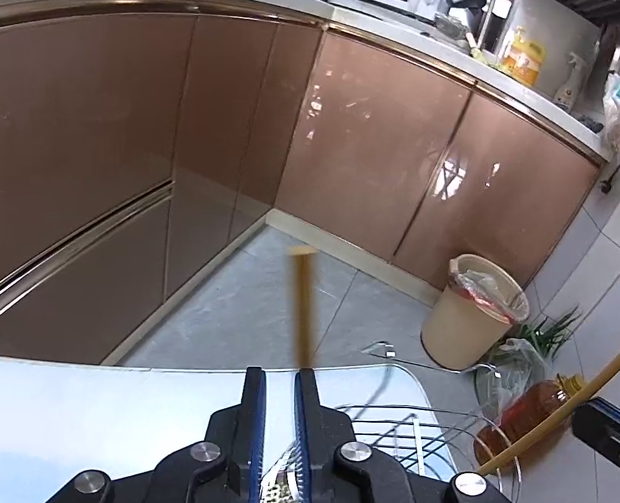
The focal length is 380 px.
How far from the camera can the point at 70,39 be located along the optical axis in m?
0.296

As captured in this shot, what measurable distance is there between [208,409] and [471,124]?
0.972 m

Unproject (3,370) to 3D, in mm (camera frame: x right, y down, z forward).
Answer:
(-275, 103, 243)

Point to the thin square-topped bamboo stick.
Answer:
[303, 304]

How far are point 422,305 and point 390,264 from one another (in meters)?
0.191

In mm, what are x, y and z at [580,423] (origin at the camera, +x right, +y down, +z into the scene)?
(137, 80, 135)

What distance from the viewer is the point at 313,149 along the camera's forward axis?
1156mm

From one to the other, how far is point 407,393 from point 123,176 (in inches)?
19.13

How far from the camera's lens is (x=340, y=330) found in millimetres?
1064

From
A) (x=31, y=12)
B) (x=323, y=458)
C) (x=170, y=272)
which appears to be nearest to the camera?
(x=323, y=458)

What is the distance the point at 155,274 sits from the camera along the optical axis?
0.734 metres

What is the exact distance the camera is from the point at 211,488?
65 millimetres

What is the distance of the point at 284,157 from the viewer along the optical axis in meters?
1.179

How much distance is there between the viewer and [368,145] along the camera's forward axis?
1.084m

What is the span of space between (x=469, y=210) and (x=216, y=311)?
79.1 centimetres

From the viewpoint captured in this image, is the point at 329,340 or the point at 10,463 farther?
the point at 329,340

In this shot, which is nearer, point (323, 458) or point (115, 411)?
point (323, 458)

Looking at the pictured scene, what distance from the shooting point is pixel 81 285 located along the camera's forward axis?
0.505 m
